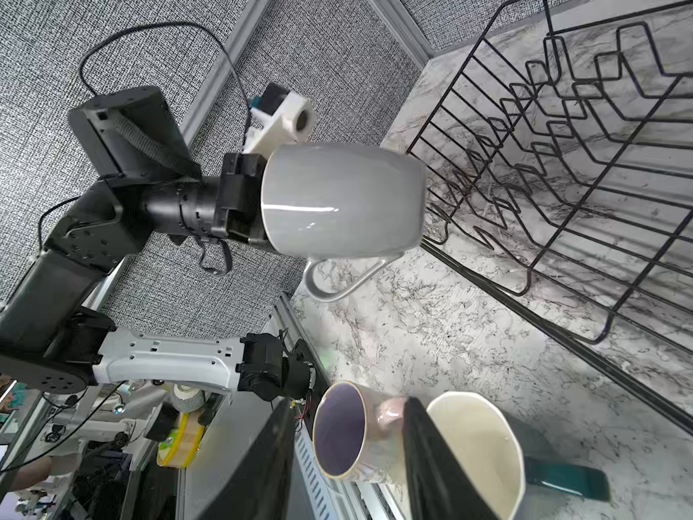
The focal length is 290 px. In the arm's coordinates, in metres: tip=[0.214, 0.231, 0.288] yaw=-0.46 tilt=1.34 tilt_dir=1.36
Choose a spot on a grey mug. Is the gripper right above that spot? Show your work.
Grey mug: pixel (341, 199)
Where the gripper would land: (545, 475)
Gap right in the picture ≈ -0.008 m
Gap up in the picture ≈ 0.123 m
Picture right, in the arm's axes = (cos(yaw), sin(yaw)) = (cos(-0.46), sin(-0.46)) = (0.896, -0.444)
Picture up, in the arm's axes = (-sin(yaw), cos(yaw)) = (0.444, 0.896)
Move = gap right × picture right + gap up × picture up = -0.008 × (0.896, -0.444) + 0.123 × (0.444, 0.896) = (0.047, 0.114) m
New position = tip + move = (0.214, 0.231) + (0.047, 0.114) = (0.261, 0.345) m
Length of the move = √(0.047² + 0.114²) = 0.123 m
Lined up (within 0.02 m)? 0.123 ≥ 0.02, so no
